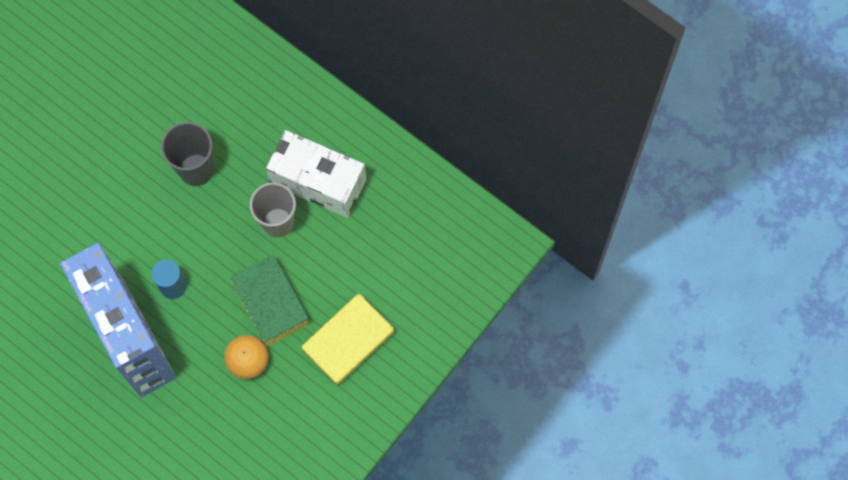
Operator: depth of the cup seen at [273, 209]
Report lengths in feet.
Robot: Somewhere near 8.6 ft.
Operator: I'm wondering how far the sponge seen at [348, 339] is from the cup seen at [273, 209]. Report lengths in feet.
Robot: Approximately 0.8 ft.
Operator: Between point [157, 343] and the box seen at [118, 320], how far is it? Report lengths in feet.
Robot: I'd say 0.6 ft.
Operator: What distance separates the box seen at [118, 320] from the camera? Report lengths in feet.
Robot: About 7.8 ft from the camera.
Operator: Depth estimate for the sponge seen at [348, 339], please. Report lengths in feet.
Robot: Maybe 8.4 ft.
Operator: Where along the depth axis is point [306, 404], counting from the camera? Report lengths in feet.
Robot: Its depth is about 8.4 ft.
Operator: Please verify whether the lens is less than 4.1 ft from point [206, 466]. (yes/no)
Robot: no
